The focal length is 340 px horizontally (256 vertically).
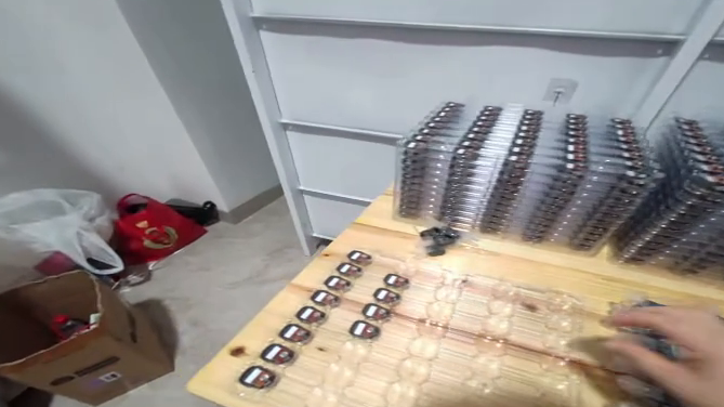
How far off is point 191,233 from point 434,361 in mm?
1618

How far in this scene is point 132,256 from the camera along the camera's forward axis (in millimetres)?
1563

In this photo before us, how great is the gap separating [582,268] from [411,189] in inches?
12.04

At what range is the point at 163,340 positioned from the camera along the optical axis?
3.650 feet

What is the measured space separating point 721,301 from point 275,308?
1.970 ft

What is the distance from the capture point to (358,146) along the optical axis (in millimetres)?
1284

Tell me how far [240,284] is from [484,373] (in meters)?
1.455

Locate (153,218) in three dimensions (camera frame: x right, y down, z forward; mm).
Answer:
(-870, 96, 1542)

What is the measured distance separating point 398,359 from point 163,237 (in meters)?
1.527

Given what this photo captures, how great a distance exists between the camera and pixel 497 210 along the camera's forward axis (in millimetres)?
532

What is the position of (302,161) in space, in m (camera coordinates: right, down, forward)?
(-0.195, -0.174, 1.250)

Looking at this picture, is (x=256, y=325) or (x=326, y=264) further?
(x=326, y=264)

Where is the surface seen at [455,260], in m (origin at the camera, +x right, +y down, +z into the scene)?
(0.140, 0.114, 0.498)

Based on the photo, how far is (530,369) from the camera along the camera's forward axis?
32.2cm

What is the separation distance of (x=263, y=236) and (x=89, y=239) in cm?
71.1

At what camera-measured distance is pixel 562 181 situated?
0.455m

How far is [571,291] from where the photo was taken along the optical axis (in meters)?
0.428

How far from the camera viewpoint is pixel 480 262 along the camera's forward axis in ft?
1.623

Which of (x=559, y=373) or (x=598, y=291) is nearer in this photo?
(x=559, y=373)

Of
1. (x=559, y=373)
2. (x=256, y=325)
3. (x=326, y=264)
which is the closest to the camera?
(x=559, y=373)

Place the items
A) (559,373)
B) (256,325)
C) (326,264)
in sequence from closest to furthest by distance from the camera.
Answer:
(559,373) < (256,325) < (326,264)

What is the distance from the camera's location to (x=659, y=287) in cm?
43.5
